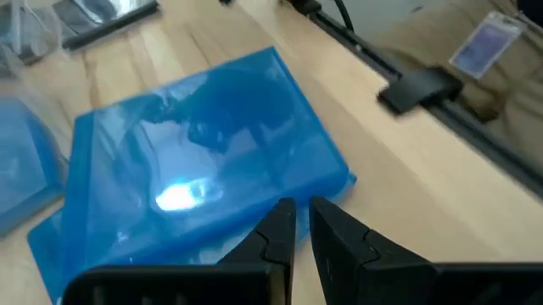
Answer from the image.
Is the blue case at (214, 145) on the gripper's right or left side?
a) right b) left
b
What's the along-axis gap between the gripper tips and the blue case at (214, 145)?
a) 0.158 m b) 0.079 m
b
